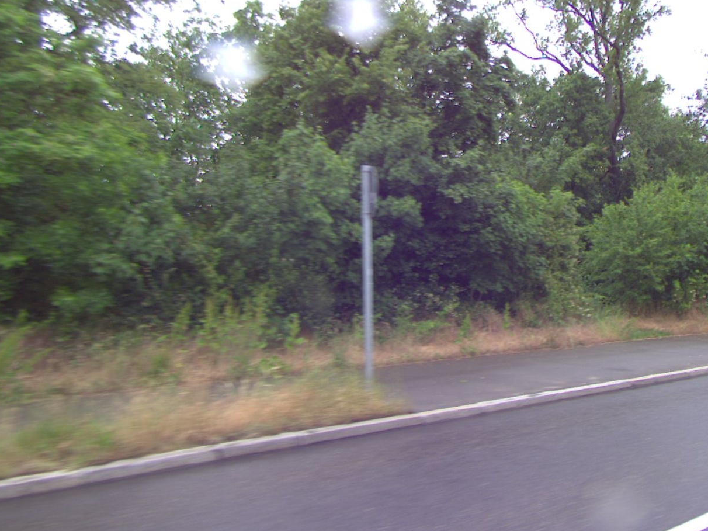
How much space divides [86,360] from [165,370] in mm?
1467

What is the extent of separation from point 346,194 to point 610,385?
6898mm

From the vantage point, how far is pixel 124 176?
10.8m

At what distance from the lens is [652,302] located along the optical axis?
18803 mm

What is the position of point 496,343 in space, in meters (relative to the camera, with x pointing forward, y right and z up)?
(13.03, 3.32, -1.73)

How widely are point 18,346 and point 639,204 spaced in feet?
54.9

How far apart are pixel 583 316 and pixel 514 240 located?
4055 mm

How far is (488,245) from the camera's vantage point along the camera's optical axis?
46.0 feet

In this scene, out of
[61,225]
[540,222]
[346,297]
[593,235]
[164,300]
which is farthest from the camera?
[593,235]

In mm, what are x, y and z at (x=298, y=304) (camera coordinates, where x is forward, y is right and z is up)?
(12715, -1190, -814)

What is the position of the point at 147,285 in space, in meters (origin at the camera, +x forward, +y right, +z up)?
(10.51, -3.61, -0.35)

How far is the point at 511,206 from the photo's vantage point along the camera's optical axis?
47.1ft

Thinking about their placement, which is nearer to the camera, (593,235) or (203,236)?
(203,236)

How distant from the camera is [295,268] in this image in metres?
12.3

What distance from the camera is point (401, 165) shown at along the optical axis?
12.9m

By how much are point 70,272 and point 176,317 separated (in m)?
2.45

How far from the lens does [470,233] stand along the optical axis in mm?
14376

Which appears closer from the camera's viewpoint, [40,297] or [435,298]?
[40,297]

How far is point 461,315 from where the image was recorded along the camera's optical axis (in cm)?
1246

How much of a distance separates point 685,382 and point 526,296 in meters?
7.66

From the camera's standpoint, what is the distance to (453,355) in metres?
12.1

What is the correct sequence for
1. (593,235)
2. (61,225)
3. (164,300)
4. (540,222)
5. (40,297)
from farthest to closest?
(593,235) → (540,222) → (40,297) → (164,300) → (61,225)

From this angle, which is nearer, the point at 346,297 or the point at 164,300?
the point at 164,300
